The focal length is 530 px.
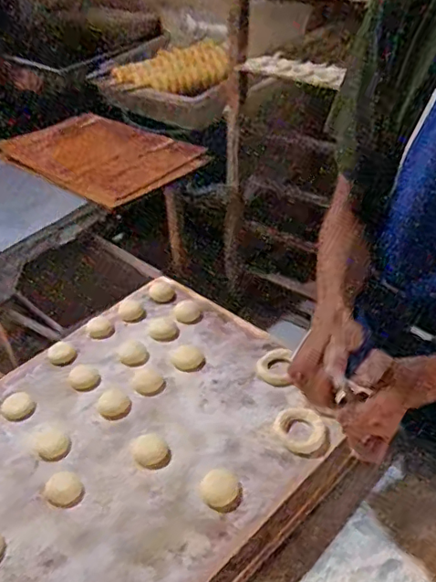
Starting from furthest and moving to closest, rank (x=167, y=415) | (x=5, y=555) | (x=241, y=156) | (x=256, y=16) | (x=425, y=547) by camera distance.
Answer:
(x=241, y=156) > (x=256, y=16) > (x=167, y=415) > (x=425, y=547) > (x=5, y=555)

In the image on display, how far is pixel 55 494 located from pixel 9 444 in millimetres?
109

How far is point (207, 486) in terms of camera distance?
23.12 inches

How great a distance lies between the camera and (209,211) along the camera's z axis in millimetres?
2039

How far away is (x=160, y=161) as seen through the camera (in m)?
1.915

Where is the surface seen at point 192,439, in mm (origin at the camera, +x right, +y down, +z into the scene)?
(-33, 188, 648)

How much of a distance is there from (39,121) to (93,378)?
1.687 m

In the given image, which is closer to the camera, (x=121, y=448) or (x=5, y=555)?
(x=5, y=555)

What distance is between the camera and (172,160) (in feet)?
6.291

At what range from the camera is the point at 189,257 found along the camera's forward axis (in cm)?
207.2

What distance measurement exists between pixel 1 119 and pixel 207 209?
33.00 inches

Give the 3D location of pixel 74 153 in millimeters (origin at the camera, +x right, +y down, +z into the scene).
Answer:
(-524, -490, 1949)

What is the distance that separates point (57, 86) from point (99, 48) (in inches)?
9.07

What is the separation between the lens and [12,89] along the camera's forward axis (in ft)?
6.687

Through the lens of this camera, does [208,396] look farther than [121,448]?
Yes

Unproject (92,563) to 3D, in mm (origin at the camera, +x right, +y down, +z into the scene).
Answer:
(-132, 288, 518)

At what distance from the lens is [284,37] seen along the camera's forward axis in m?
1.763

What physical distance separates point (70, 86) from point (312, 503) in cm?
202.1

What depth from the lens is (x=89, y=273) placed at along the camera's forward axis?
2.012m

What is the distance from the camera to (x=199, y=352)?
771mm

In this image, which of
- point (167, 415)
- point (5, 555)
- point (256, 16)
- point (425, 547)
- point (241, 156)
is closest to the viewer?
point (5, 555)

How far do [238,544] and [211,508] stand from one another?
0.164 ft
